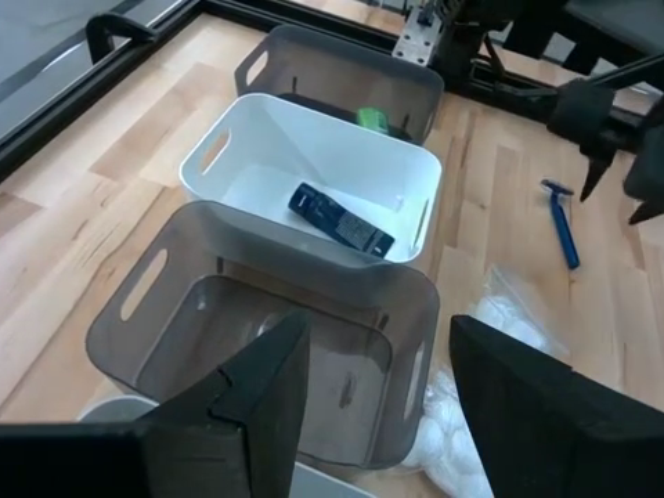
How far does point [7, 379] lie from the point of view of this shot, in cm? I'd say 30.6 centimetres.
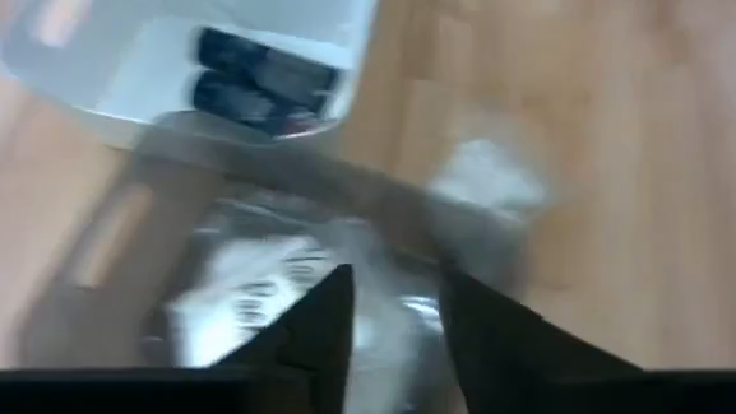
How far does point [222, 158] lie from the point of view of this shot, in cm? I'd say 24.3 centimetres.
